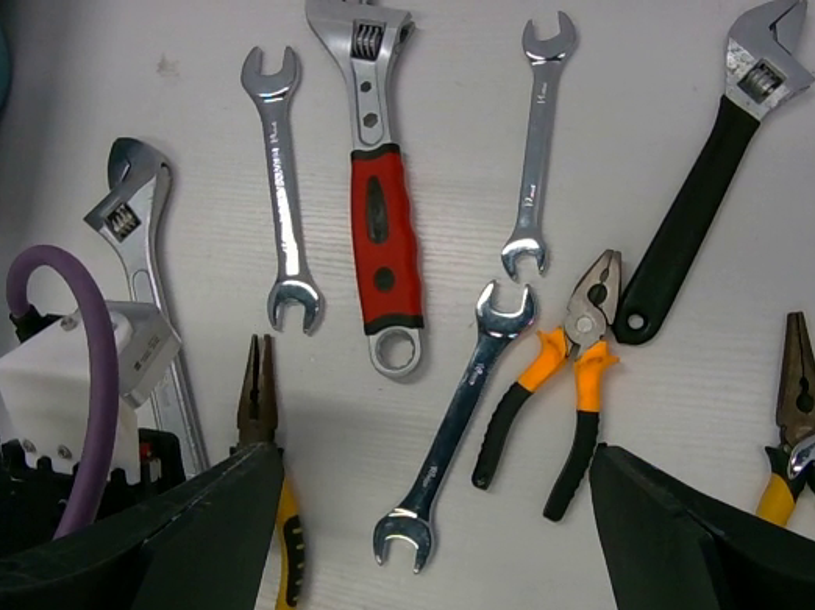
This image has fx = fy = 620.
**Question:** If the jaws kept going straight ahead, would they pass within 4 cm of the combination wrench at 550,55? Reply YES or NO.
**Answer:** NO

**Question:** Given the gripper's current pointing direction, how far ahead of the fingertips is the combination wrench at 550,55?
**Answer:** About 27.0 cm along the axis.

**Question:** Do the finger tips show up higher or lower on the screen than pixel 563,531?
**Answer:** In the image, the finger tips appear higher than pixel 563,531.

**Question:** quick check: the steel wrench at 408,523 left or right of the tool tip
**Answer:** The answer is left.

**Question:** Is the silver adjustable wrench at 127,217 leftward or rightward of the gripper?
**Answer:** Left for the silver adjustable wrench at 127,217.

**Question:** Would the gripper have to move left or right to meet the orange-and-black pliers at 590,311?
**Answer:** Confirmed: right.

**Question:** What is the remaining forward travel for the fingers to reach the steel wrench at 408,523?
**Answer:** 7.6 cm or so.

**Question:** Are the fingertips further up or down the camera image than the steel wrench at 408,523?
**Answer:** In the camera image, the fingertips appear further up.

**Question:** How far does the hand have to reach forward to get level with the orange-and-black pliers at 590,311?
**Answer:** Around 14.8 cm forward.

